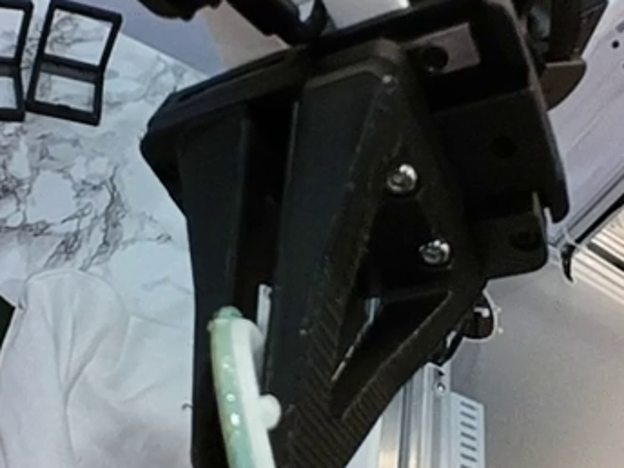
Prompt: Tell me the distance between the camera and pixel (126,254). (Unit: millimeters) Number only.
Response: 446

Prompt: Does pixel (149,136) lie beyond 300 mm of the camera? Return a boolean.
Response: false

Prompt: Relative to the camera, is pixel (526,229) nearer than pixel (381,356)? Return a boolean.
Response: false

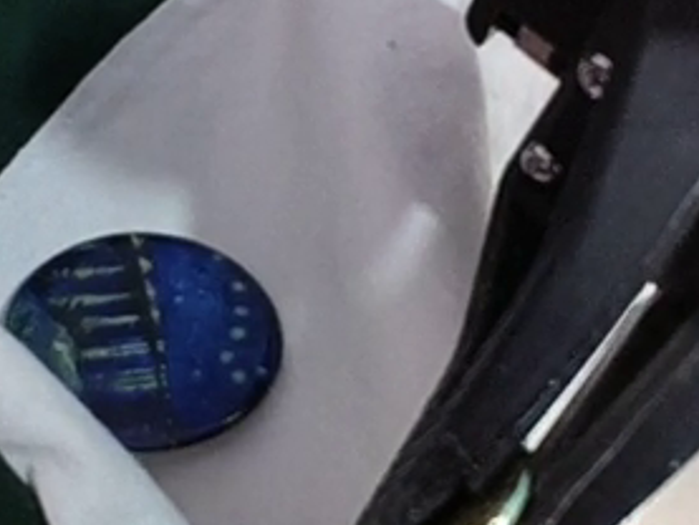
Prompt: Tell me the distance between the camera and pixel (372,51). (Unit: millimeters) Number only.
Response: 231

Prompt: Does pixel (301,374) lie beyond 100 mm of the camera? Return a boolean.
Response: true

Prompt: Relative to the camera, is pixel (422,92) nearer than pixel (230,8)? Return a boolean.
Response: false

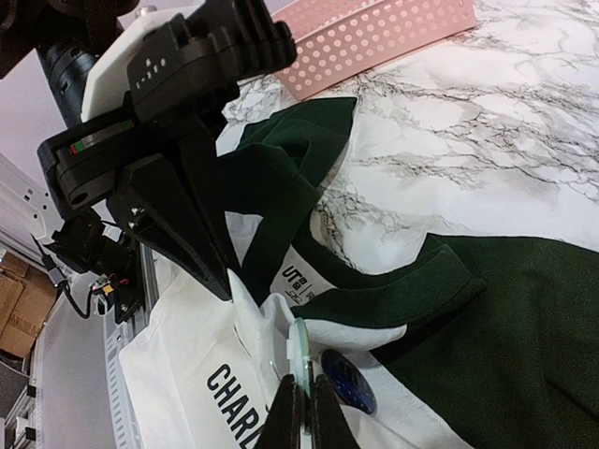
Prompt: Tell me the distance between the camera and pixel (446,176). (Unit: millimeters) Number only.
Response: 238

Prompt: Does pixel (491,431) lie beyond 78 mm of the camera? Return a boolean.
Response: true

Prompt: Relative to the camera, is pixel (222,23) nearer than pixel (151,213)? Return a boolean.
Response: true

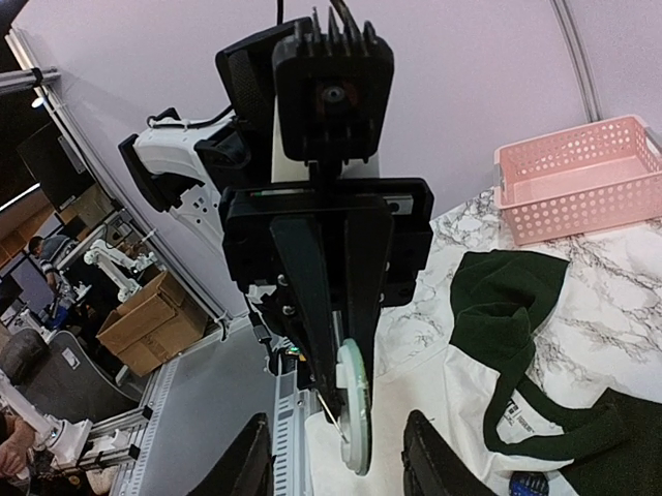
Prompt: Tell me the distance between the camera and pixel (412,60). (Unit: millimeters) Number only.
Response: 585

Prompt: Does pixel (415,163) lie beyond 400 mm of the camera? Return a boolean.
Response: true

Prompt: Relative to the camera, is pixel (601,439) nearer than pixel (492,423)? Return a boolean.
Response: true

